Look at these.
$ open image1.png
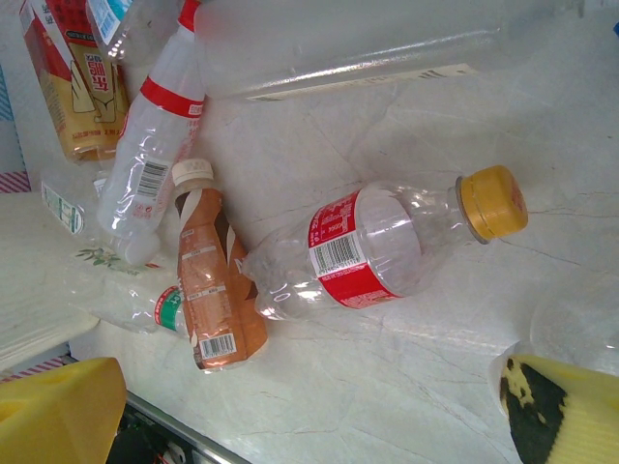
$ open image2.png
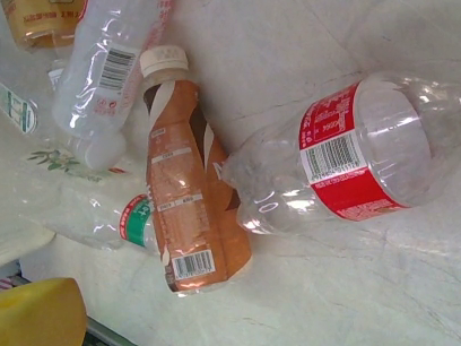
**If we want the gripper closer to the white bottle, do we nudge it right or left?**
left

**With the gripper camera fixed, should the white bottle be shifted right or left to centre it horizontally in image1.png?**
right

